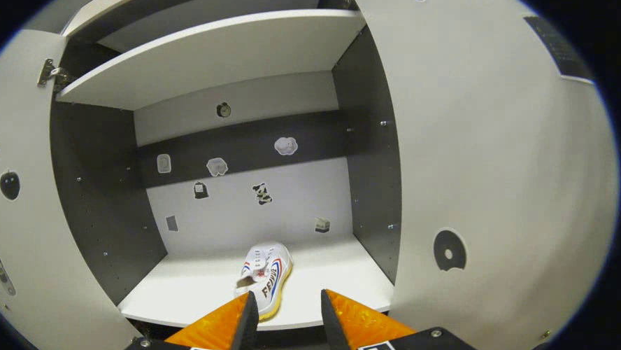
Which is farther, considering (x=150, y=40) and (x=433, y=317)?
(x=150, y=40)

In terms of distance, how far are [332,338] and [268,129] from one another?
18.17 inches

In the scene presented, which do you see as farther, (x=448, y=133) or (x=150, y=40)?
(x=150, y=40)

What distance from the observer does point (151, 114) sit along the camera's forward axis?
0.425m

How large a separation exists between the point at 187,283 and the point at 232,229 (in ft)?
0.620

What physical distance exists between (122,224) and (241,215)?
0.286m

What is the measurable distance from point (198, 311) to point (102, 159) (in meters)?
0.383

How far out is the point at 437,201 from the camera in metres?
0.172

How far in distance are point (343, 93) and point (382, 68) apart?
0.190 metres

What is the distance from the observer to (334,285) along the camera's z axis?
1.157ft

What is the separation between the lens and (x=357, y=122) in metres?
0.393

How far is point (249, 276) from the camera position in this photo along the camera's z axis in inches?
12.41

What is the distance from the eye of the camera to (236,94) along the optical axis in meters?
0.457

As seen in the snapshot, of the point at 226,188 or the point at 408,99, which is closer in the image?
the point at 408,99

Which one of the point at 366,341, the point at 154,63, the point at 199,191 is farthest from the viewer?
the point at 199,191

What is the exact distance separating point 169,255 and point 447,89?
67.7 centimetres

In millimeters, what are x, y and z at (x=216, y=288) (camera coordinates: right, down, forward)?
(-177, 248, 351)

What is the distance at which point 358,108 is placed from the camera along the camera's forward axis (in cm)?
37.2

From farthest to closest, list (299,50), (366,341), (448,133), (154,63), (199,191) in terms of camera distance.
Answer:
(199,191) > (299,50) > (154,63) > (448,133) > (366,341)

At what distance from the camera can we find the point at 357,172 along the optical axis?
0.458 meters

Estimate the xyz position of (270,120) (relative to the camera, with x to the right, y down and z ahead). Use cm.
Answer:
(-8.6, -13.8, 47.9)

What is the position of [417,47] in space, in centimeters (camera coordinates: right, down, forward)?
(9.4, -12.1, 14.3)

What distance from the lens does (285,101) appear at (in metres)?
0.478
